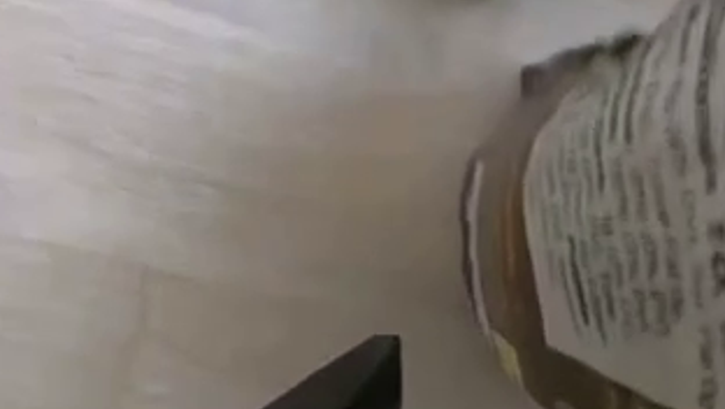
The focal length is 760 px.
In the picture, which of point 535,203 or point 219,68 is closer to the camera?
point 535,203

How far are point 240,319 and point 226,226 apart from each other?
0.68 inches

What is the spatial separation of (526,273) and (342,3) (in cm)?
6.8

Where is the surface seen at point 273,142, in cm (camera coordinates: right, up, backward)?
(-1.5, 1.1, -14.1)

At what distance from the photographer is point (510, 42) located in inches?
5.50

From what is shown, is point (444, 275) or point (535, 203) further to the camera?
point (444, 275)

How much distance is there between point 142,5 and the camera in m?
0.140

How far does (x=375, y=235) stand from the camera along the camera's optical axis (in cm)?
14.2

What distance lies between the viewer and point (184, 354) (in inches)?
5.68

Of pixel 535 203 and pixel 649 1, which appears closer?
pixel 535 203

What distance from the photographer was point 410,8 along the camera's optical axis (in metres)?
0.139

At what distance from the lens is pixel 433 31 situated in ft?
0.458

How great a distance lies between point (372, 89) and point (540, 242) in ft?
0.202

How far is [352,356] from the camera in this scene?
0.098 meters

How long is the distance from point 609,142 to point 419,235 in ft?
0.248

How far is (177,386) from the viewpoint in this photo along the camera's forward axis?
5.69 inches

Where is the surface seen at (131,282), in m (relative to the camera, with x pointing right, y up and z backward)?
(-0.041, -0.014, -0.143)

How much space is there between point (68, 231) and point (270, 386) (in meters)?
0.045

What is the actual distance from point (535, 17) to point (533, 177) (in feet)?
0.196

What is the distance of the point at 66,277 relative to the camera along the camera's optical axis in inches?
5.64

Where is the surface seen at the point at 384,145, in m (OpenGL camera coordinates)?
(0.005, 0.011, -0.141)
